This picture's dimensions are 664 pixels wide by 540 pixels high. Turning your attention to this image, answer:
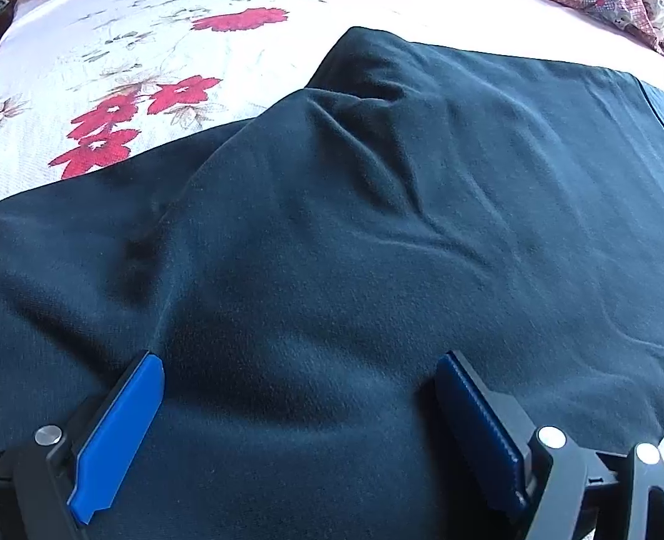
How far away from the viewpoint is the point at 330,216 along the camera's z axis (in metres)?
0.141

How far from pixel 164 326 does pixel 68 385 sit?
0.122 feet

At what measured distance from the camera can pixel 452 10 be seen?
1.332 ft

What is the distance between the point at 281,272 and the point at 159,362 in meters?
0.048

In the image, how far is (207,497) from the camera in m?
0.085

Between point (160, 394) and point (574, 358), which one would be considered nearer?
point (160, 394)

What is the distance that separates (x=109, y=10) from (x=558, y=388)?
681 mm

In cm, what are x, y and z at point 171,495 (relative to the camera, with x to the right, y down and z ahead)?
(-4.1, 6.0, 8.3)

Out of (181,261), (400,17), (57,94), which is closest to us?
(181,261)

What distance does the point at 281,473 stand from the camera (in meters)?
0.092

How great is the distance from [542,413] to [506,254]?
0.216 ft

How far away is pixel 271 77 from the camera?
24.5 centimetres

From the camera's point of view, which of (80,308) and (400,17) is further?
(400,17)

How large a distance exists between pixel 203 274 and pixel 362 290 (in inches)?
2.06

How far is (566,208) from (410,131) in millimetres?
90

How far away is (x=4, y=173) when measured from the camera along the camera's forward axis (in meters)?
0.180

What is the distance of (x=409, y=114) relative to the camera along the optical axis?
173 mm

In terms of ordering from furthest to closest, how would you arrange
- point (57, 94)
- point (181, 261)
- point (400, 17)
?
point (400, 17) → point (57, 94) → point (181, 261)

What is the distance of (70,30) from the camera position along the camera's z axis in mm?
370

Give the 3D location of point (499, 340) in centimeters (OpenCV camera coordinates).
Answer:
(5.9, 2.4, 12.4)

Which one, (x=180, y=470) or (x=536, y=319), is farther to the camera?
(x=536, y=319)

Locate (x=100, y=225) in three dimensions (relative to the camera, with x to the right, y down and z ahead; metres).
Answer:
(-0.091, -0.017, 0.132)

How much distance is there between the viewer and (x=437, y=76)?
7.69 inches
